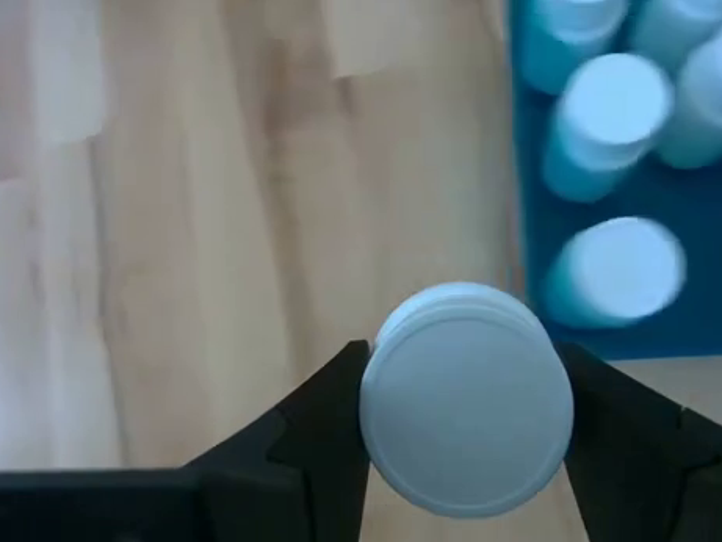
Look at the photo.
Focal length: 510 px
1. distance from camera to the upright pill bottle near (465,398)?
8.8cm
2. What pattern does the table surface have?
The surface has a wood grain pattern with plank-like strips.
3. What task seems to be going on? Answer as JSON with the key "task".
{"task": "moving a white-capped bottle with a gripper, near a container of similar bottles"}
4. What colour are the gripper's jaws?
The gripper's jaws are black.
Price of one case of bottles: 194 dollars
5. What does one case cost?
One case costs 194 dollars.
